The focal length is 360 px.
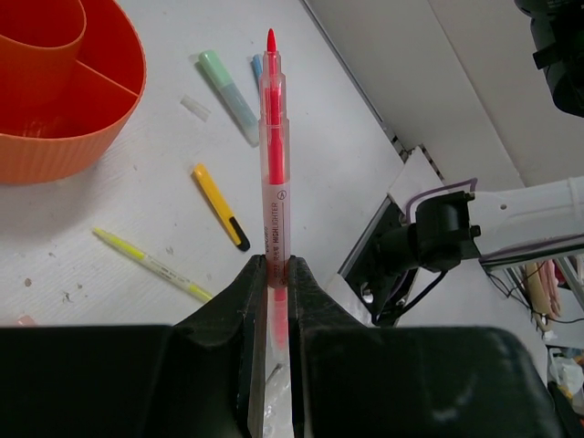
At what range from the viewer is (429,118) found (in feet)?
2.311

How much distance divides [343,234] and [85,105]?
1.122 feet

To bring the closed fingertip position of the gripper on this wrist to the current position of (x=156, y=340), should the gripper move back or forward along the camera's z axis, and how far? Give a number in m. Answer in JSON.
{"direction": "back", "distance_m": 0.113}

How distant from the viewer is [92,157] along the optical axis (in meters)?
0.260

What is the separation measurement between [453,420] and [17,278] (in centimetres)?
30.6

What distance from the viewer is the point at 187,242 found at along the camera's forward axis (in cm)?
34.4

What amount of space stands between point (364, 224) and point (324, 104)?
0.659 ft

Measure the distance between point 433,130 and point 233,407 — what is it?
747mm

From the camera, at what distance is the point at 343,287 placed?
1.520ft

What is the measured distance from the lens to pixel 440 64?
2.104ft

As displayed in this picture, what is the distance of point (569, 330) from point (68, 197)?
1.184 metres

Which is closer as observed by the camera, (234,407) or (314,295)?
(234,407)

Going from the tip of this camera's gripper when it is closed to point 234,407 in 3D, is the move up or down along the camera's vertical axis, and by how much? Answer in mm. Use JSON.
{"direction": "down", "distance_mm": 17}

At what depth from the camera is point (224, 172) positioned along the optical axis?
39.8 cm

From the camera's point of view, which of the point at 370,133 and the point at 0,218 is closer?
the point at 0,218

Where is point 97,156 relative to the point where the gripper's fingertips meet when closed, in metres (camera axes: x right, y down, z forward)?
(-0.142, -0.067, 0.117)

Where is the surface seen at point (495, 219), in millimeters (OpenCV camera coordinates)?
(227, -5, 399)

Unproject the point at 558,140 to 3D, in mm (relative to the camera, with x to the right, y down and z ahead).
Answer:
(474, -149, 634)

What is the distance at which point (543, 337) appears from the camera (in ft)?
2.949

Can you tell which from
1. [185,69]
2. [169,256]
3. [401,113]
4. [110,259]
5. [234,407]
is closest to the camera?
[234,407]

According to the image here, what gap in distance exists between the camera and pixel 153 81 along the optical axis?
0.372 m

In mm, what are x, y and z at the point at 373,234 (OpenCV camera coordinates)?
(118, 16, 536)

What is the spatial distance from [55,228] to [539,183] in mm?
789

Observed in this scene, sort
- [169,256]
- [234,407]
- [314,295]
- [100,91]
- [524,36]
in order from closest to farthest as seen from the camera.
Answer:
1. [234,407]
2. [314,295]
3. [100,91]
4. [169,256]
5. [524,36]

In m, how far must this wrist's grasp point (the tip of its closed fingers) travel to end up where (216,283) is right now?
0.218

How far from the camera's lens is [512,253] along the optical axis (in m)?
0.713
